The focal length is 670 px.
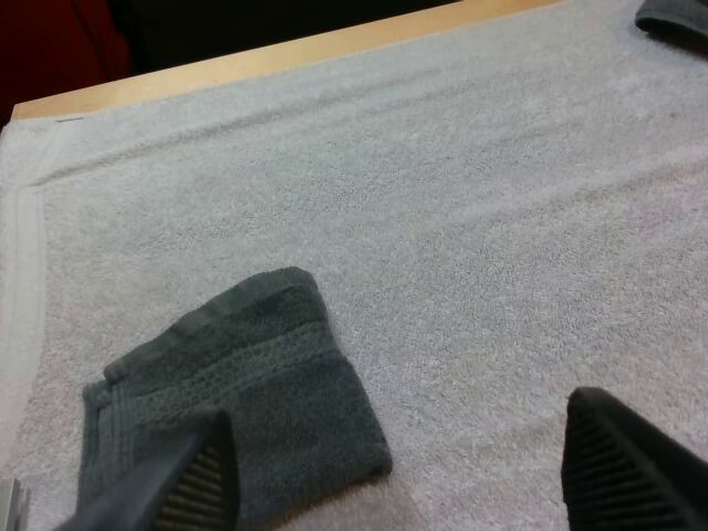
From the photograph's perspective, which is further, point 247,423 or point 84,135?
point 84,135

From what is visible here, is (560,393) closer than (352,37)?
Yes

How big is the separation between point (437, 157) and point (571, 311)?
14.2 centimetres

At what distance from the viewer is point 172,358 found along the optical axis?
0.346 meters

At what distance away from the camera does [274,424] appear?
307mm

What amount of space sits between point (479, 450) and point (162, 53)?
958 mm

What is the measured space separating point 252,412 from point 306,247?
120 mm

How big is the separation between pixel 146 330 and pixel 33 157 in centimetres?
19.6

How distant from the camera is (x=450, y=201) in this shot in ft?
1.376

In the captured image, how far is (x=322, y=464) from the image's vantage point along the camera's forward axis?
29.4 centimetres

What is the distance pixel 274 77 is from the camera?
50.7cm

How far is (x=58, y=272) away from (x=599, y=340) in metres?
0.315

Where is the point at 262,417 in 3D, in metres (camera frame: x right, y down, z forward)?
(-0.049, 0.064, 0.310)

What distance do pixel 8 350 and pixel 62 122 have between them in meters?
0.201

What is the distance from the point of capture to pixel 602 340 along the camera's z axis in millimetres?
347

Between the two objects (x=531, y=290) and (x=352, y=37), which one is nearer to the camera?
(x=531, y=290)

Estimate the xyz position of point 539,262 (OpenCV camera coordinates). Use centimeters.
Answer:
(9.6, -0.8, 38.1)

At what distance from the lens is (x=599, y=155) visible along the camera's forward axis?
424mm

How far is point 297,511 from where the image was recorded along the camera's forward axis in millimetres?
288

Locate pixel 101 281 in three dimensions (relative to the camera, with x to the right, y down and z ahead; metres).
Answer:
(-0.159, 0.002, 0.403)

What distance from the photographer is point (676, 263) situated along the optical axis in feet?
1.219
